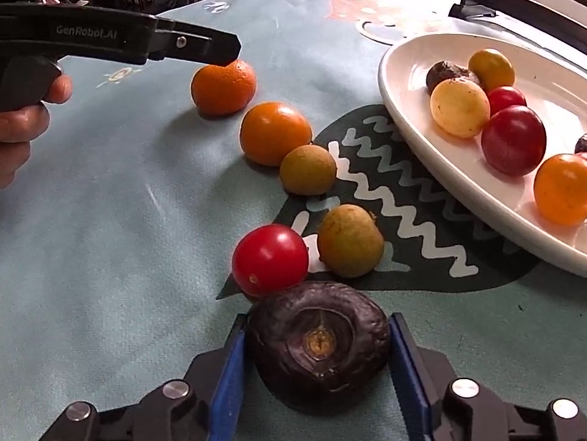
narrower than 7 centimeters, the orange? Yep
The red tomato @ (270, 260) to the orange @ (274, 132), how far in centimeters? Use a full sentence. In the real scene, the red tomato and the orange are separated by 7.6 centimeters, point to point.
Which of these two is further from the camera: the orange, the dark wrinkled fruit? Use a full sentence. Of the pair the orange and the dark wrinkled fruit, the one farther out is the orange.
